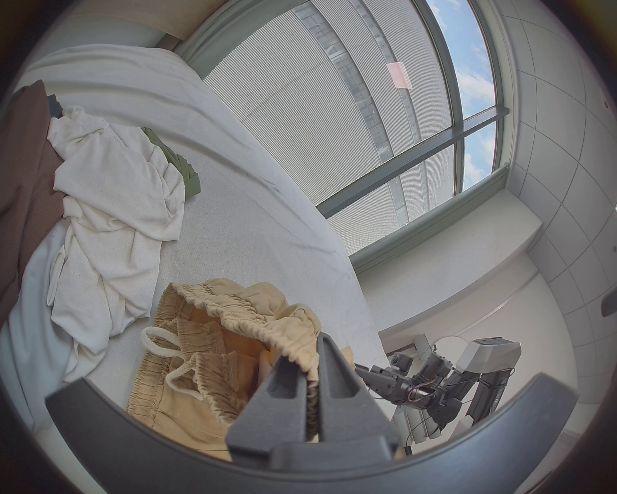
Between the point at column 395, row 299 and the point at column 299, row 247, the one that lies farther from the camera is the point at column 395, row 299.
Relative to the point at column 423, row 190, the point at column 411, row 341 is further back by 1.2 ft.
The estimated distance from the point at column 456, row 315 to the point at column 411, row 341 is 2.4 ft.
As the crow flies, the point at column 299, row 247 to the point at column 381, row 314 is 5.5 ft.
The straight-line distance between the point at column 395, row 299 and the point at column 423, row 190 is 4.1 ft.
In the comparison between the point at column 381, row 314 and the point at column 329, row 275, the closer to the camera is the point at column 329, row 275.
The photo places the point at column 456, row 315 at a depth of 5.6 ft.
